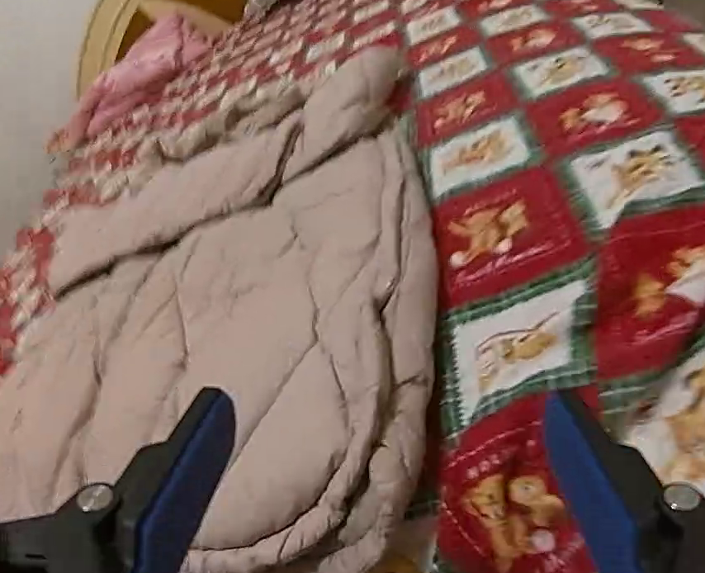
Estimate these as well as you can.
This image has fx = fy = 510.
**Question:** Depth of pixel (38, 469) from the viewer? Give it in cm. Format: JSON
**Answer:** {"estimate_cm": 29.4}

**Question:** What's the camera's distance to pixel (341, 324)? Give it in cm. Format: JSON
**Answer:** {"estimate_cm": 22.9}

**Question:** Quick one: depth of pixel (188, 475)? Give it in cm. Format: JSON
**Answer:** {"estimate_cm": 8.6}

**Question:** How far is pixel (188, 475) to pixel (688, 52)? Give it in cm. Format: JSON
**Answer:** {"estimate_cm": 42.3}

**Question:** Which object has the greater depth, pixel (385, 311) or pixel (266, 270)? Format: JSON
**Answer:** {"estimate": "pixel (266, 270)"}

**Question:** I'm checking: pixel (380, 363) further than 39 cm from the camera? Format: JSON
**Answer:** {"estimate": false}

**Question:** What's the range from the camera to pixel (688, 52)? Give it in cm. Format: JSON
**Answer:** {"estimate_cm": 30.1}

